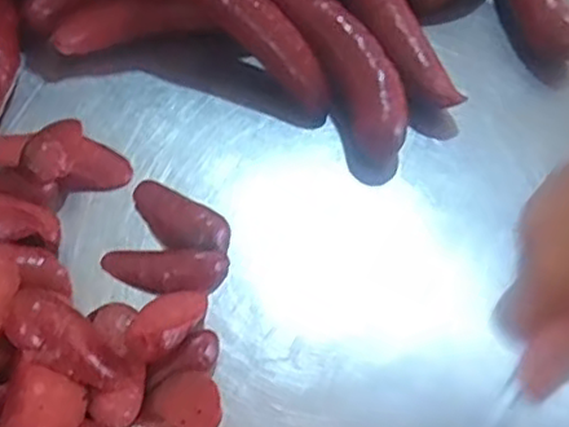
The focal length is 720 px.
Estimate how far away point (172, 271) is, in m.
0.434
